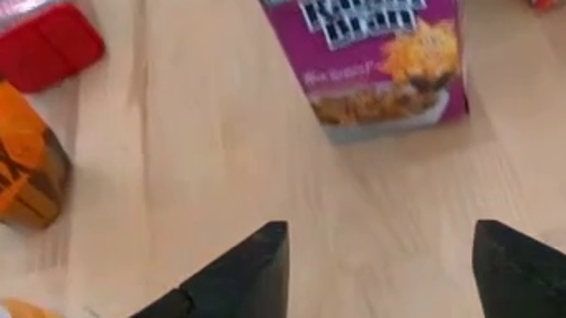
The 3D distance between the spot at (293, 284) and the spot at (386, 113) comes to nine centimetres.
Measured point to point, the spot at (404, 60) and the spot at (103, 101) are twenty-one centimetres apart.
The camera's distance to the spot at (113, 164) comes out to thirty-two centimetres.
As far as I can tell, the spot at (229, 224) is twenty-eight centimetres from the camera.
